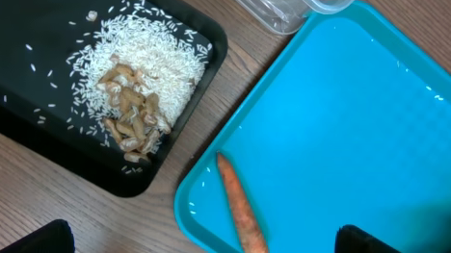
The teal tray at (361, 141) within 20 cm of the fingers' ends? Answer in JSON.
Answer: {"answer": false}
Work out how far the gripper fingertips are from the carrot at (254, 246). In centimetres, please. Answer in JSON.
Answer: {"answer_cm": 25.0}
